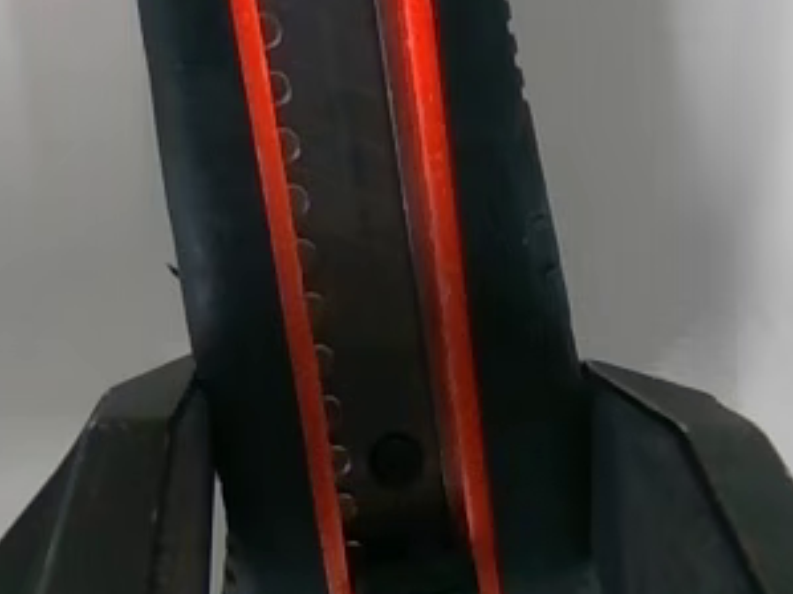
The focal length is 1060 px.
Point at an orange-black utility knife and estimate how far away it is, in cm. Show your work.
Position in the image: (369, 258)
Opposite edges: (191, 334), (563, 291)
Apparent size = √((563 - 191)² + (334 - 291)²) = 374 px
Actual size ≈ 3.2 cm
Distance from the camera = focal length × actual size / apparent size = 1060 × 3.2 / 374 = 9.1 cm
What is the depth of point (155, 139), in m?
0.09
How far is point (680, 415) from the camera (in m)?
0.08
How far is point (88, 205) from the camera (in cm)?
9.5
